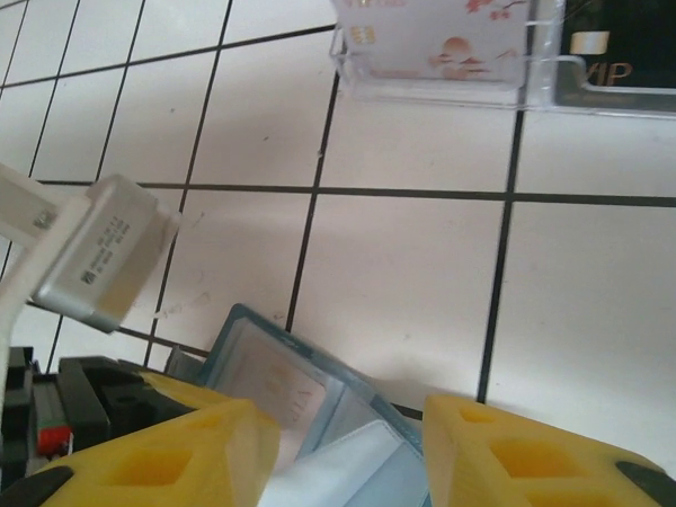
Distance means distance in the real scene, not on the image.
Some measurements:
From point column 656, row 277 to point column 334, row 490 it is 156 millimetres.
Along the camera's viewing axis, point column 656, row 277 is 165 millimetres out.
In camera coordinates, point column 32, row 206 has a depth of 132 millimetres.
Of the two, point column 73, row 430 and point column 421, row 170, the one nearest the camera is point column 73, row 430.
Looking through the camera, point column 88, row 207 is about 121 millimetres away.
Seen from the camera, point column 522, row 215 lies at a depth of 191 millimetres.
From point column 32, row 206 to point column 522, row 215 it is 181 millimetres.
